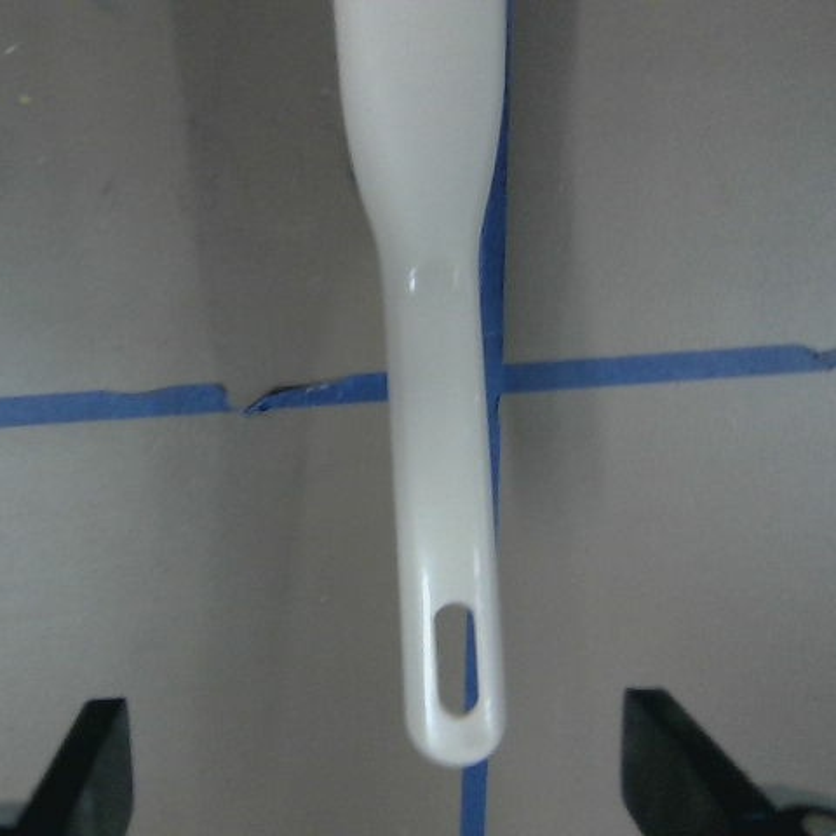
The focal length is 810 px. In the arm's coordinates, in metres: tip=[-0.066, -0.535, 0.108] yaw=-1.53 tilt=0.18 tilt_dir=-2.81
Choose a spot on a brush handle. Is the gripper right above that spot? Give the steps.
Brush handle: pixel (420, 61)
Where the gripper would land: (329, 499)
Error right in the picture: about 0.018 m
Error up in the picture: about 0.127 m
Picture right, in the arm's axes = (cos(yaw), sin(yaw)) = (cos(-1.53), sin(-1.53)) = (0.041, -0.999)
Picture up, in the arm's axes = (-sin(yaw), cos(yaw)) = (0.999, 0.041)
Move = error right * picture right + error up * picture up = 0.018 * (0.041, -0.999) + 0.127 * (0.999, 0.041) = (0.128, -0.013) m
Target = tip + move = (-0.066, -0.535) + (0.128, -0.013) = (0.062, -0.548) m
Length of the move = sqrt(0.128^2 + (-0.013)^2) = 0.129 m
Lined up (within 0.02 m)? 0.129 >= 0.02, so no
